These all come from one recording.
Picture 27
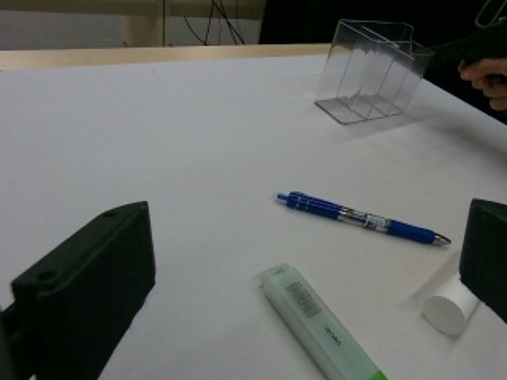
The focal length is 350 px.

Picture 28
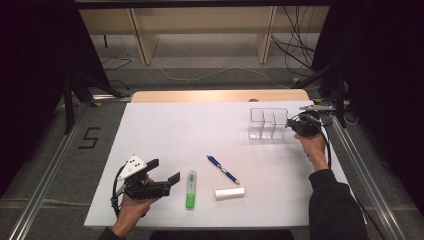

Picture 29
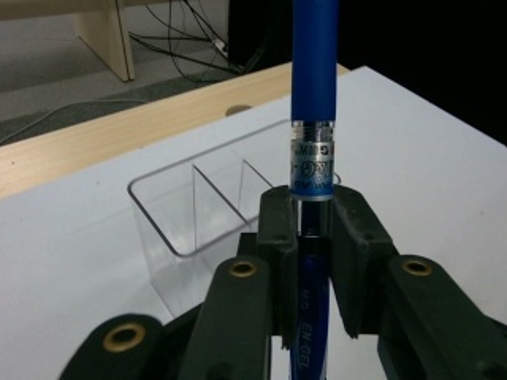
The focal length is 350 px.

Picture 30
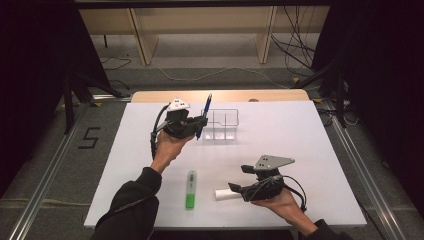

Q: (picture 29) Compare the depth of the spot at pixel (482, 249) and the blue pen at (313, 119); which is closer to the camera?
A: blue pen at (313, 119)
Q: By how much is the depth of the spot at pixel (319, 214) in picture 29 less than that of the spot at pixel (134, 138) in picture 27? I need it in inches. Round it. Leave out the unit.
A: 9
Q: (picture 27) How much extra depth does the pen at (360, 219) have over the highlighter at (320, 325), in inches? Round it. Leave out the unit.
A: 3
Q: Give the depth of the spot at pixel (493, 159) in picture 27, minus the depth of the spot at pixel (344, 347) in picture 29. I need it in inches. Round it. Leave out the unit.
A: 7
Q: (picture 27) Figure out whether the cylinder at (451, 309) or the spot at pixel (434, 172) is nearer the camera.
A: cylinder at (451, 309)
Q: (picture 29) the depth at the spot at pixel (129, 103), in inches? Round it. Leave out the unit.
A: 63
